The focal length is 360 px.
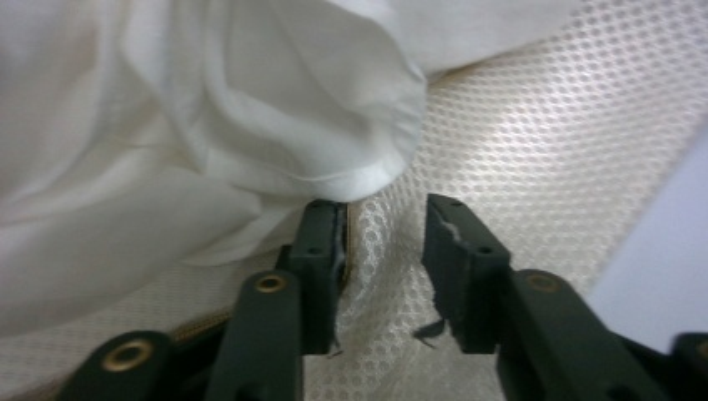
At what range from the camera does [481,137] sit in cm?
14.5

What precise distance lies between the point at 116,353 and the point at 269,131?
0.062 metres

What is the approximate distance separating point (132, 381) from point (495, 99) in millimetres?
152

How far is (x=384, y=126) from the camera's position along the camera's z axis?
11.0 centimetres

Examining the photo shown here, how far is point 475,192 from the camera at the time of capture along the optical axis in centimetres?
13.6

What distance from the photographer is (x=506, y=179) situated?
0.454ft

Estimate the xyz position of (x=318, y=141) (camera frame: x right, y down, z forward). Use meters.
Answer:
(-0.010, -0.017, 0.107)

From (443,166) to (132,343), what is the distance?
0.113 m

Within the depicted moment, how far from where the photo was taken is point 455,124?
146 mm

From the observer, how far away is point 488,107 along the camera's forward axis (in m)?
0.150

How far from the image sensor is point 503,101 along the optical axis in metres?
0.151

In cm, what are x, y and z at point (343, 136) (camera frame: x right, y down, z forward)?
(-0.3, -1.9, 10.6)

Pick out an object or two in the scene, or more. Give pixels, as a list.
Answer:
- white garment (207,126)

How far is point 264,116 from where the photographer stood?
0.099 m
